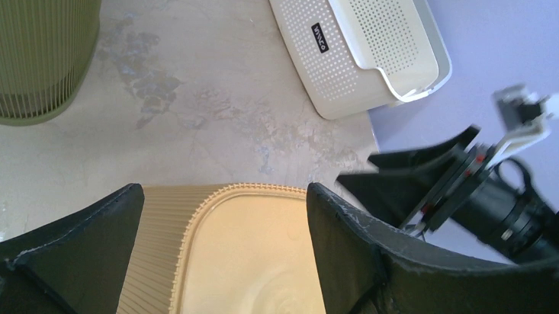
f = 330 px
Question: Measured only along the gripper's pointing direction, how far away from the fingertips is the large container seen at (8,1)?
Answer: The along-axis distance from the fingertips to the large container seen at (8,1) works out to 13.9 centimeters.

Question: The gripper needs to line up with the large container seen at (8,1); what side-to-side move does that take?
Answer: Measured sideways from the fingers, the position of the large container seen at (8,1) is 15.6 centimeters left.

